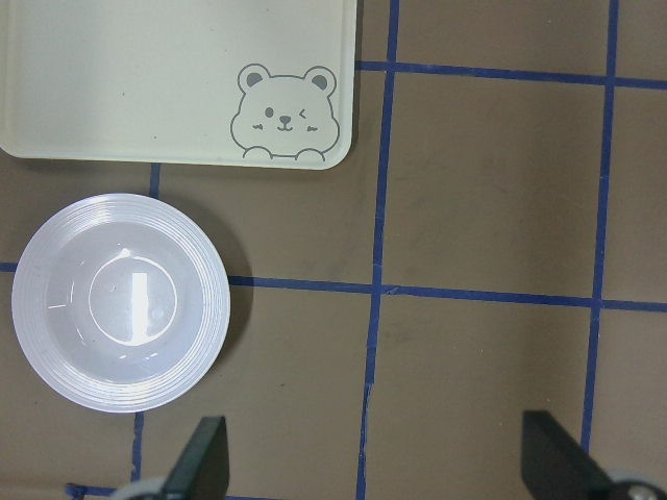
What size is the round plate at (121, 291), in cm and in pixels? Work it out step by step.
Actual size: about 22.5 cm
Edges: (120, 194), (120, 411)
Size in pixels = 411 - 194 = 217 px
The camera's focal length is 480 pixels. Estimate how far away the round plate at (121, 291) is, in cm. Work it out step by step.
Distance from the camera = focal length * actual size / size in pixels = 480 * 22.5 / 217 = 49.8 cm
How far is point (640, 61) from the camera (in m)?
0.521
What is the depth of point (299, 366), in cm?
52.4
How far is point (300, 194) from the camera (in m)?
0.521
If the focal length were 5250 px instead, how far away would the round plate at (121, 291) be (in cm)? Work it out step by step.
Distance from the camera = focal length * actual size / size in pixels = 5250 * 22.5 / 217 = 544.4 cm
